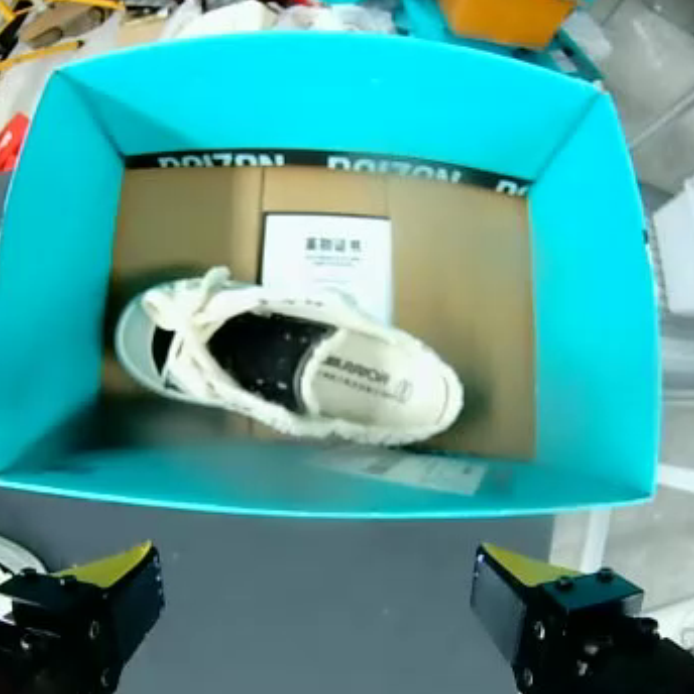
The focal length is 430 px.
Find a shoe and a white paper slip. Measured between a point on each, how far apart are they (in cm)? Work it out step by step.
Shoe: at (311, 368), depth ≈ 25.7 cm
White paper slip: at (311, 253), depth ≈ 34.4 cm
Difference in the image plane ≈ 10.6 cm
Depth difference = 34.4 - 25.7 = 8.7 cm
Straight-line distance = √(difference in the image plane² + depth difference²) = √(10.6² + 8.7²) = 13.7 cm
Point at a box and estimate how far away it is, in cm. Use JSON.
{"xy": [128, 111], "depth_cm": 25.2}
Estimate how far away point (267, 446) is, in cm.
33.1
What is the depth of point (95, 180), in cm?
28.3
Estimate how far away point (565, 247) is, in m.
0.29
